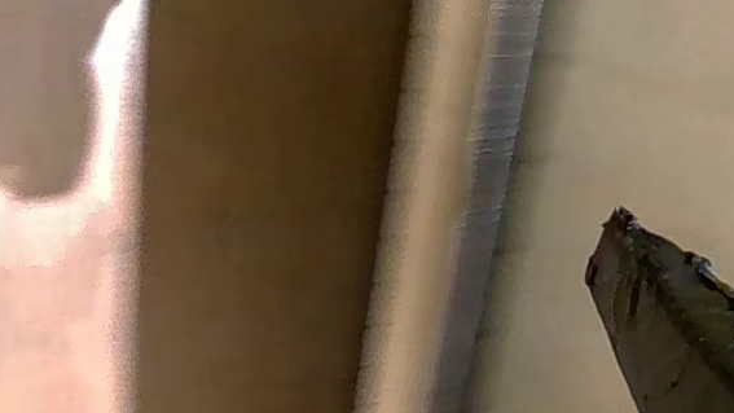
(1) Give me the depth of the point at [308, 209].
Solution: Maybe 47.6cm.
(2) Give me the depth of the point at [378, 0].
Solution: Maybe 45.1cm.
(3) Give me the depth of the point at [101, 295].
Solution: Maybe 44.4cm.
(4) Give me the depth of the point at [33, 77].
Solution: Maybe 39.3cm.
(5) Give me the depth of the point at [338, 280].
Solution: Maybe 49.8cm.
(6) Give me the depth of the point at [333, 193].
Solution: Maybe 47.8cm.
